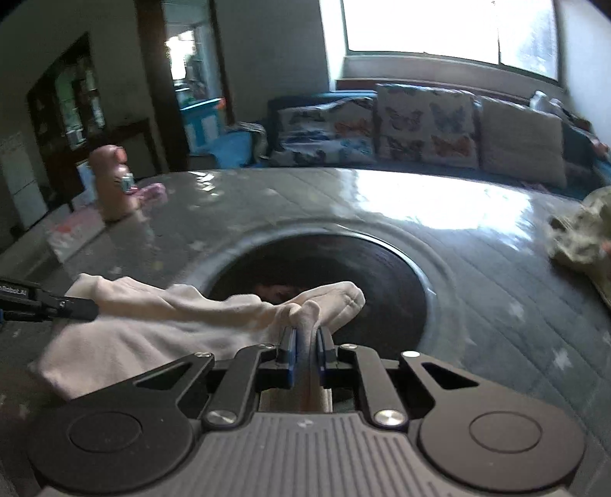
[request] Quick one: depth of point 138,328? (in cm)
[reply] 18.3 cm
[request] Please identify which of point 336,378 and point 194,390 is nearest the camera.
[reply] point 194,390
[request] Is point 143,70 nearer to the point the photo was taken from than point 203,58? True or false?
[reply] true
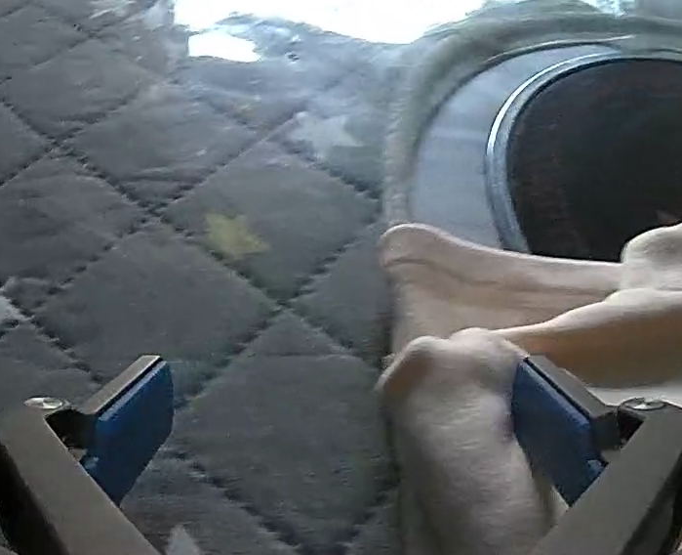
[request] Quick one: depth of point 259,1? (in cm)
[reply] 32.9 cm
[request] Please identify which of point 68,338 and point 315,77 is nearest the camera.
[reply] point 68,338
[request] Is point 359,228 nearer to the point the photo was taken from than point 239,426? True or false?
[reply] false
